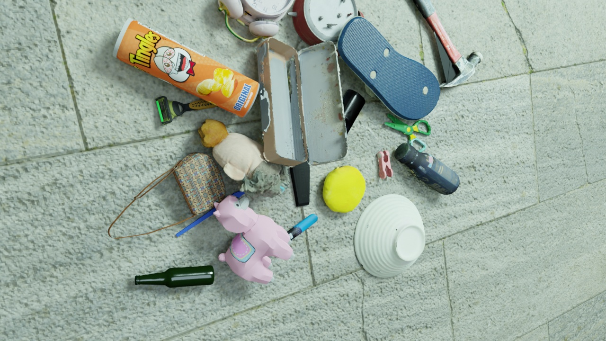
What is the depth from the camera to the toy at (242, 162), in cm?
71.3
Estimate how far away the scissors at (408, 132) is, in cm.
90.8
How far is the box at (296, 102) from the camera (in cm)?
71.4
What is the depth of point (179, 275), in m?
0.69
